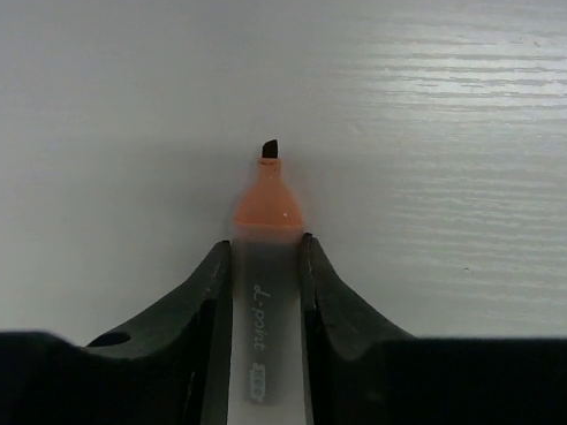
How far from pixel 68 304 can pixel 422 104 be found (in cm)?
14.1

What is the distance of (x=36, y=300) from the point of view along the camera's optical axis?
6.65 inches

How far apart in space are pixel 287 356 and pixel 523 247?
0.08 metres

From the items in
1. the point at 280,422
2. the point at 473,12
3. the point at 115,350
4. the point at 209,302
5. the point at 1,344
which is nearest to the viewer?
the point at 1,344

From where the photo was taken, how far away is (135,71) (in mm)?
151

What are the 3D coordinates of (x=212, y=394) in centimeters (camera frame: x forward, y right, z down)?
(9.1, -1.4, 3.6)

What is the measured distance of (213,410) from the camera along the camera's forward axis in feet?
0.30

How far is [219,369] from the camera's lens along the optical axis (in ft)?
0.33

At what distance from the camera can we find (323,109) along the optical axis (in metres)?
0.14

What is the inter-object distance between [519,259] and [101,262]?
140 millimetres

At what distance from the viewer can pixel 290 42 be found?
14.2cm

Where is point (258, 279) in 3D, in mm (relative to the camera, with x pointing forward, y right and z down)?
(139, -7, 20)

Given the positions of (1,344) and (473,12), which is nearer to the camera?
(1,344)

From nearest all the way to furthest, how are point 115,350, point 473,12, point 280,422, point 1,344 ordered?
point 1,344, point 115,350, point 473,12, point 280,422

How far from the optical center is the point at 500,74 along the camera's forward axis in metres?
0.13

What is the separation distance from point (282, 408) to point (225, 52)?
0.12 meters

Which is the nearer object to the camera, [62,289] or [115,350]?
[115,350]

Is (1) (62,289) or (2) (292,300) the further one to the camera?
(1) (62,289)

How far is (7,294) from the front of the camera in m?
0.17

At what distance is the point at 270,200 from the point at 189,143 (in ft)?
0.12

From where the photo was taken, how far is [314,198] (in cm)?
14.8

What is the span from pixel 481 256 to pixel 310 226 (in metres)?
0.05

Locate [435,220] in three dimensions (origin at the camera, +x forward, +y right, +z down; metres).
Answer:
(0.143, 0.048, 0.002)
